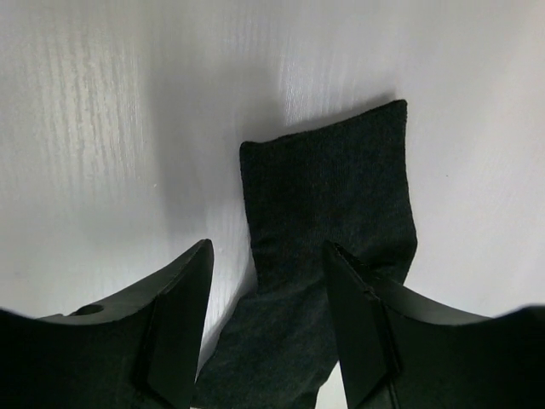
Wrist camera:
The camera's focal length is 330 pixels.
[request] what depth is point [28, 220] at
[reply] 5.4 inches
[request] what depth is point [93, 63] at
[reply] 4.6 inches
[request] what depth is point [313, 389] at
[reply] 9.1 inches
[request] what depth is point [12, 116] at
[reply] 4.7 inches
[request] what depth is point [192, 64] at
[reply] 4.9 inches
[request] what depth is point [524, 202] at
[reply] 7.9 inches
